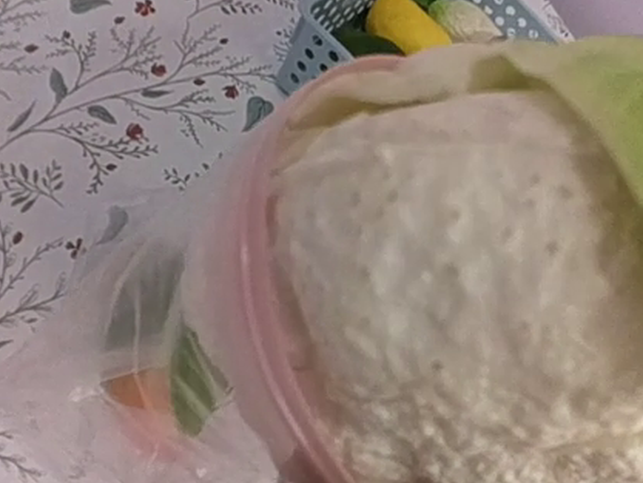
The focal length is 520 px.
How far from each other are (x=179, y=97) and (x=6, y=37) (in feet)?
0.464

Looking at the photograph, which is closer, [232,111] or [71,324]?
[71,324]

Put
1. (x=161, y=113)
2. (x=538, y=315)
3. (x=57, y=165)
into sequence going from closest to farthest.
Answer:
(x=538, y=315), (x=57, y=165), (x=161, y=113)

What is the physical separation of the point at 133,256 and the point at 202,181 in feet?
0.218

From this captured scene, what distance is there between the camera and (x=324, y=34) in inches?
12.20

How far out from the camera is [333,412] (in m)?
0.062

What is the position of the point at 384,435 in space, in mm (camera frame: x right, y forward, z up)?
(7, 60, -23)

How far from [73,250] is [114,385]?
0.085 meters

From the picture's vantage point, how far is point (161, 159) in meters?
0.336

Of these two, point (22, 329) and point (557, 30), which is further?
point (557, 30)

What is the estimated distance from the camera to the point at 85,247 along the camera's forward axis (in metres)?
0.301

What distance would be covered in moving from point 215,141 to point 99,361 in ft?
0.542

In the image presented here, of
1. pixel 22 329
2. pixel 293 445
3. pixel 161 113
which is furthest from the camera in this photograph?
pixel 161 113

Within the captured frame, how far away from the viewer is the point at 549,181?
0.141 feet

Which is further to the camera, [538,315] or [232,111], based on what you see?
[232,111]

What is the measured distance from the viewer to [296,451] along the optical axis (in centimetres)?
6.5

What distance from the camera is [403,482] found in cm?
6.4

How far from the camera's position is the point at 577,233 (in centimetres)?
4.2

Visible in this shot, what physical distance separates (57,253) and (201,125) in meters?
0.130

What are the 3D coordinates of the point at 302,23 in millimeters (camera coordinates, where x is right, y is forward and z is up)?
(-14, 319, 140)

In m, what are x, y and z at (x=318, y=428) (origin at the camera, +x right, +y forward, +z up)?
(-0.001, 0.064, -0.024)

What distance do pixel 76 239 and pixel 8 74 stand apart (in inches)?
5.19

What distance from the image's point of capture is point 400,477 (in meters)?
0.064
